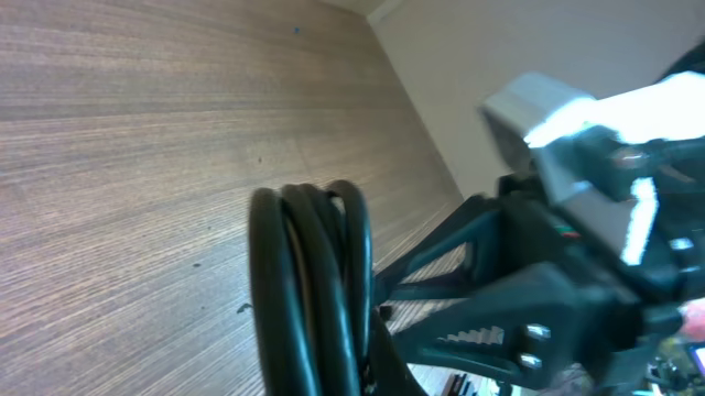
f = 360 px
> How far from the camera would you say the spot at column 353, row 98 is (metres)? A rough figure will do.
0.68
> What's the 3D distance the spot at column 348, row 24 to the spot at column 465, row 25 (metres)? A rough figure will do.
0.26
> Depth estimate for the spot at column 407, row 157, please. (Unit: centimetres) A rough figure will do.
75
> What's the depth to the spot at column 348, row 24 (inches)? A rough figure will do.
32
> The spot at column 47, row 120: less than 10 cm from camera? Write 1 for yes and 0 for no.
0
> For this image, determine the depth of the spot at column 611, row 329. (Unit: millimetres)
141
